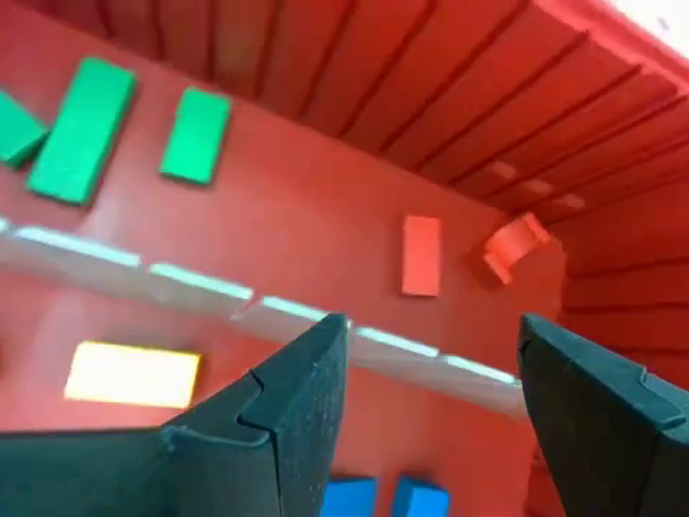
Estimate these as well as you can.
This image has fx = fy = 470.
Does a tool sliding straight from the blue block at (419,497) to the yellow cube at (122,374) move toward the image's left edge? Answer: yes
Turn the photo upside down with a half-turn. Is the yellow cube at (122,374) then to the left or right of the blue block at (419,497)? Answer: right
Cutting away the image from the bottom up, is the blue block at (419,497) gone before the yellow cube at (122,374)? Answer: yes
